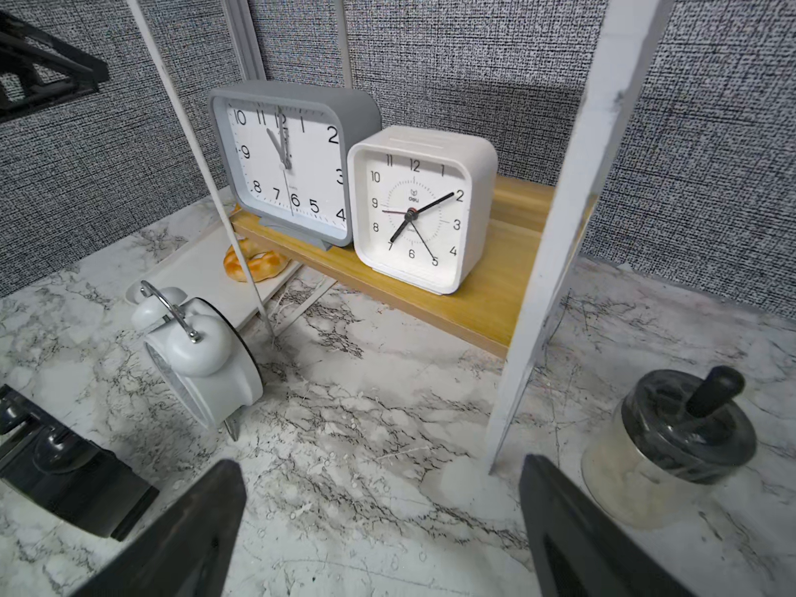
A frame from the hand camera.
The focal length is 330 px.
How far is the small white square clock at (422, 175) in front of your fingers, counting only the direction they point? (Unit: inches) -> About 5.9 inches
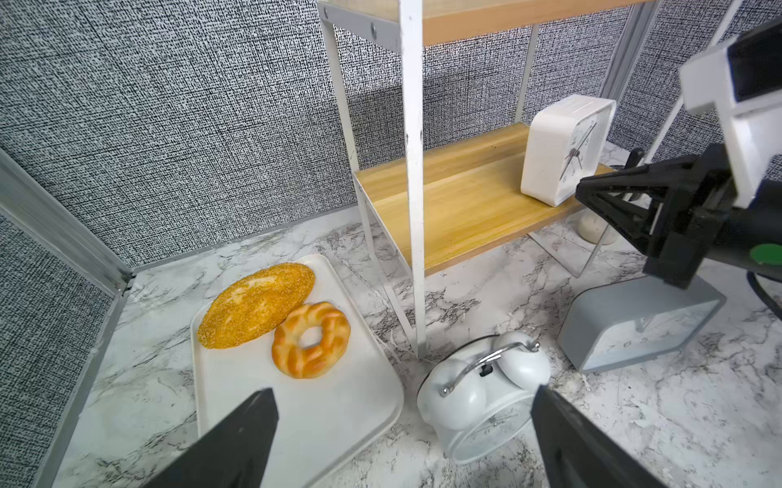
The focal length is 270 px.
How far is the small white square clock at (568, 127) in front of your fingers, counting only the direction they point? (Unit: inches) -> About 7.8 inches
